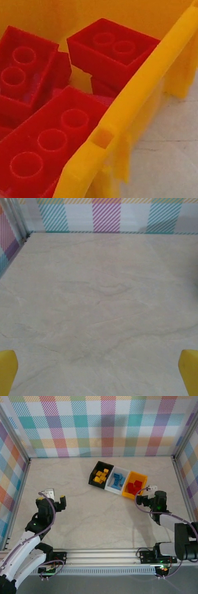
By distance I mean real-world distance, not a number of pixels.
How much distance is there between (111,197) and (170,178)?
0.044 meters

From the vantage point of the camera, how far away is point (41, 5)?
216 mm

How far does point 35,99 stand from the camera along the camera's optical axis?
0.169 meters

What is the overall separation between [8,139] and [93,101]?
1.71 inches

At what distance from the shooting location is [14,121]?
0.590ft

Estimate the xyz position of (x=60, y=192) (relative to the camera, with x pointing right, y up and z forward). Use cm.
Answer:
(-1.3, -3.3, 10.9)

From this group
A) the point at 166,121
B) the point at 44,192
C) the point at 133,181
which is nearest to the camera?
the point at 44,192

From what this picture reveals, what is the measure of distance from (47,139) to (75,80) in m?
0.094

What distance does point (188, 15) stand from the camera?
5.80 inches

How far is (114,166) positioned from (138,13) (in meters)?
0.117

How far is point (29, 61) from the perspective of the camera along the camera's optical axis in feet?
0.613

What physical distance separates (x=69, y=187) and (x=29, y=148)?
35mm

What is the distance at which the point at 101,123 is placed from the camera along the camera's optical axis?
0.379ft

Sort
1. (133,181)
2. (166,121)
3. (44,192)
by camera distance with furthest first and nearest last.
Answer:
1. (166,121)
2. (133,181)
3. (44,192)

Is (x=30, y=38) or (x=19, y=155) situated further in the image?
(x=30, y=38)

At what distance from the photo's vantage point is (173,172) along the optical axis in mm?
182

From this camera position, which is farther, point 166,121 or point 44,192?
point 166,121

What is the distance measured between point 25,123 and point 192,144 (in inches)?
4.19

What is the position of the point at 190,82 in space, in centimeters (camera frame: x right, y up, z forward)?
(5.7, 1.0, 19.1)

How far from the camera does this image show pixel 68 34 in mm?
251

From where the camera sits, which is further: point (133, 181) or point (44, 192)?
point (133, 181)

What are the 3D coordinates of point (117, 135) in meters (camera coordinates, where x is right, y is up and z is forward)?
(0.007, -0.013, 0.113)

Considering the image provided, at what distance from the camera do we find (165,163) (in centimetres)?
18.6
